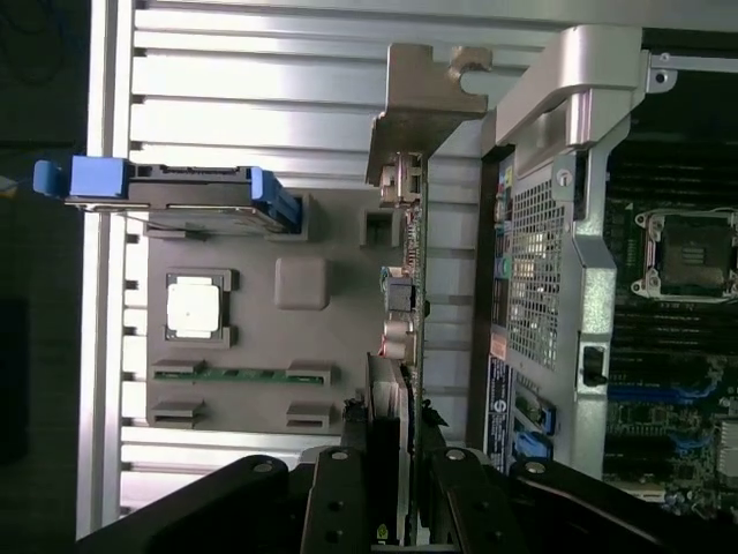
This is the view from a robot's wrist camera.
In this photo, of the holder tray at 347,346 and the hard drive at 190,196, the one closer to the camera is the hard drive.
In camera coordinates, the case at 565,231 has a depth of 24 centimeters.
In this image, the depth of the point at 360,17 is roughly 38 centimeters.
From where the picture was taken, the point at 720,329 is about 37 centimeters away.
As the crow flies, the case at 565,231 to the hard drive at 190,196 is 20 centimeters.
